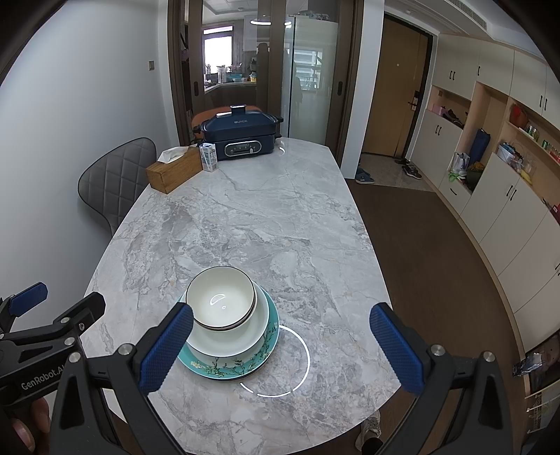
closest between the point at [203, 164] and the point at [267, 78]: the point at [203, 164]
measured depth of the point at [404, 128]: 254 cm
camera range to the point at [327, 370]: 34 cm
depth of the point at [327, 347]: 37 cm
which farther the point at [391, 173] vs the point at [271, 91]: the point at [391, 173]
